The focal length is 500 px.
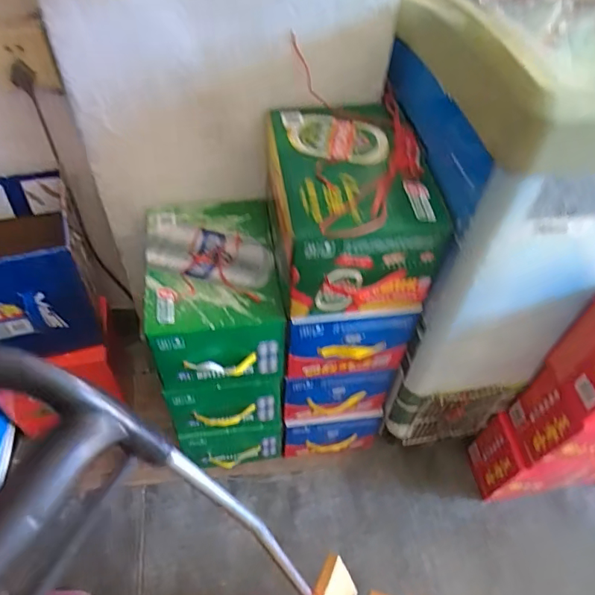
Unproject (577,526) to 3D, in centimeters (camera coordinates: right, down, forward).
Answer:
(61.6, 50.5, 110.1)

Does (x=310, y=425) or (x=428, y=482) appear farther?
(x=428, y=482)

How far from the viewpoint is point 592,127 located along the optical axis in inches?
19.74

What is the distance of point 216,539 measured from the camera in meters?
1.040

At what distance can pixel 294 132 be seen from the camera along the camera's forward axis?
29.18 inches

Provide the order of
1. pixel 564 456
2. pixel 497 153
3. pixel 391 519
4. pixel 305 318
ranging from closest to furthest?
pixel 497 153 < pixel 305 318 < pixel 564 456 < pixel 391 519

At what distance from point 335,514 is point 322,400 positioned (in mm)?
319

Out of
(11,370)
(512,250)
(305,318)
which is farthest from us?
(305,318)

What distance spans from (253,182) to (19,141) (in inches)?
16.00

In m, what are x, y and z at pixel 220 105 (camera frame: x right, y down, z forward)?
(-0.116, -0.288, 0.751)

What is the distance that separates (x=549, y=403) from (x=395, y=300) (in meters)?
0.377

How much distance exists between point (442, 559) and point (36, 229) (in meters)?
1.040

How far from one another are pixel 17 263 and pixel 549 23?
1114 millimetres

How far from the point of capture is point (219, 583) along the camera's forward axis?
988 millimetres

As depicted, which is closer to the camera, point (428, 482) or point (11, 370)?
point (11, 370)

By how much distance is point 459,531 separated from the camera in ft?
3.528

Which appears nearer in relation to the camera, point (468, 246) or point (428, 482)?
point (468, 246)

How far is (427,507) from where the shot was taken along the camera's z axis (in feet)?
3.660

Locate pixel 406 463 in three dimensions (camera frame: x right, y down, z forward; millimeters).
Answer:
(256, 389, 1173)

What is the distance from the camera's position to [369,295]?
0.718 metres

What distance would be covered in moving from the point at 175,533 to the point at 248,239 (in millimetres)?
646

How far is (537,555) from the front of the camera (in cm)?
106.1

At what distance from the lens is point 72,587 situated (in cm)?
97.3
